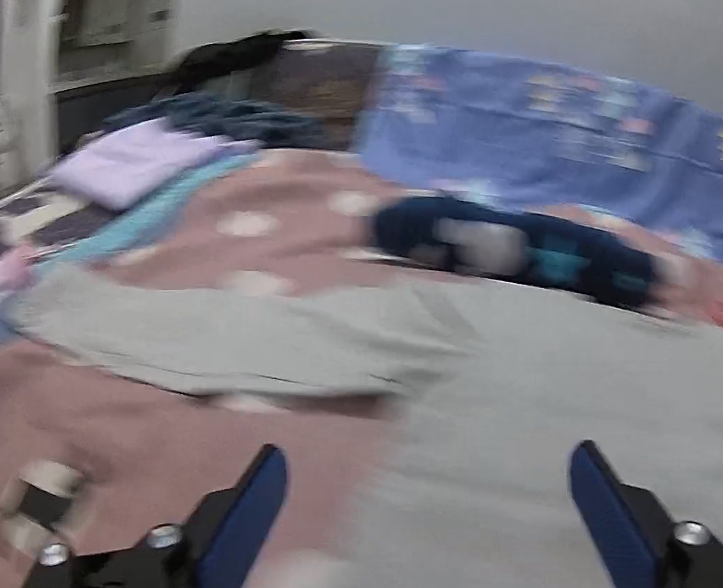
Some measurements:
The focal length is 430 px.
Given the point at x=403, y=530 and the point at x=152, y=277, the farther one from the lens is the point at x=152, y=277.
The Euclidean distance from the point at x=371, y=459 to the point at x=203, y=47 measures 150 cm.
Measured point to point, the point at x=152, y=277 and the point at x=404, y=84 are 93 cm apart.
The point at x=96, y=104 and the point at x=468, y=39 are 253 cm apart.
